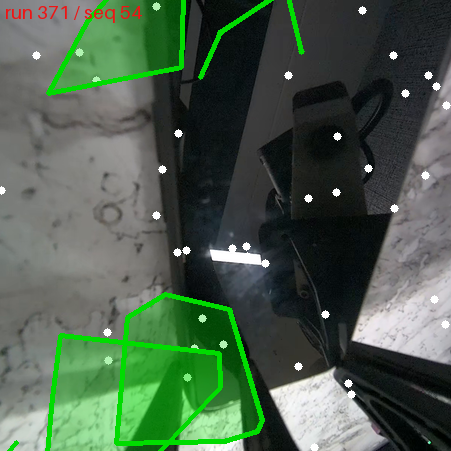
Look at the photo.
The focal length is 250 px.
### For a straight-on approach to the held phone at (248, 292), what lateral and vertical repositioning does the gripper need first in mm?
15 mm right / 31 mm up

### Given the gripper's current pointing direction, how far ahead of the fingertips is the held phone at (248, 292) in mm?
7 mm

